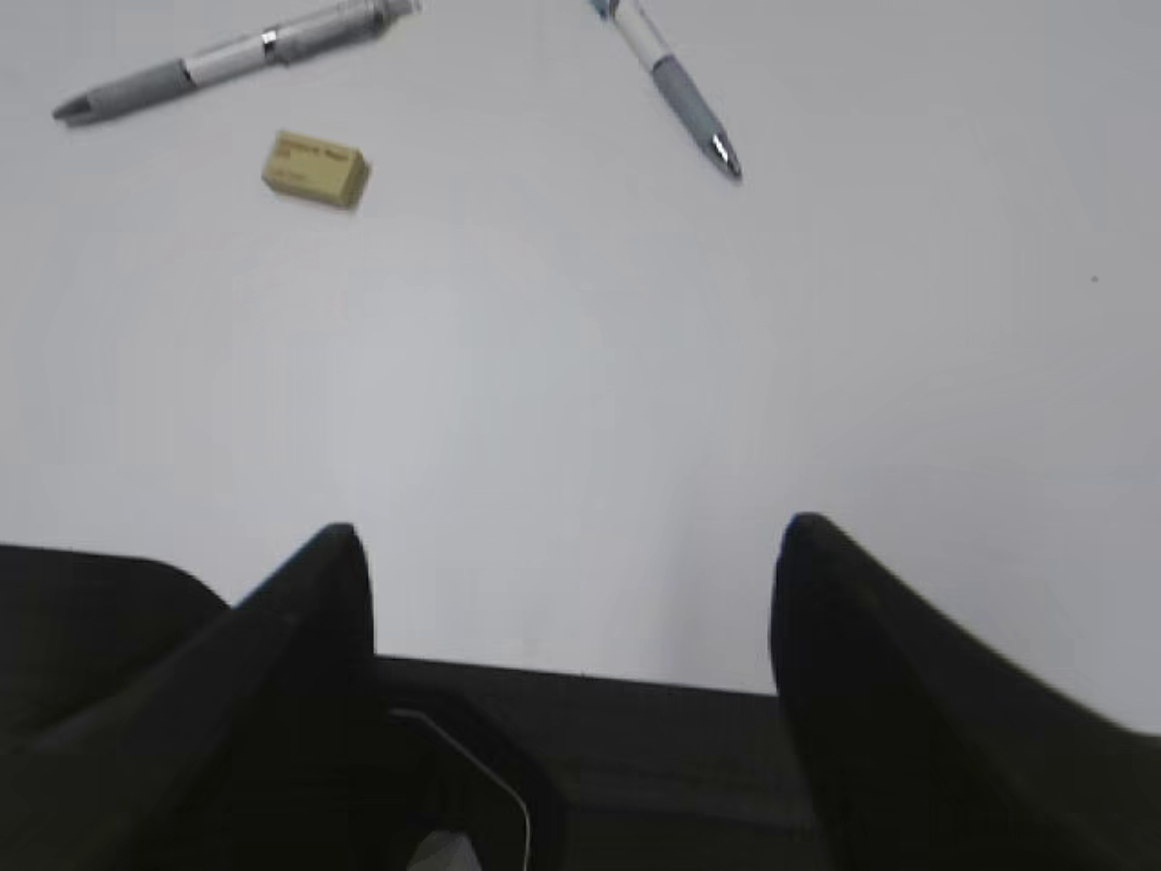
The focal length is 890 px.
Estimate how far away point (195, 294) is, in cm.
33.2
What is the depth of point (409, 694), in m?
1.021
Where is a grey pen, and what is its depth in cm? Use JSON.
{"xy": [207, 73], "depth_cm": 35.1}
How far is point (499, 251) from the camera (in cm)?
33.5
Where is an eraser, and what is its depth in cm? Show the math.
Location: (309, 167)
Edge pixels: (269, 158), (365, 182)
Apparent size = √((365 − 269)² + (182 − 158)²) = 99 px
Actual size ≈ 3.6 cm
Depth = focal length × actual size ÷ apparent size = 890 × 3.6 ÷ 99 = 32.4 cm
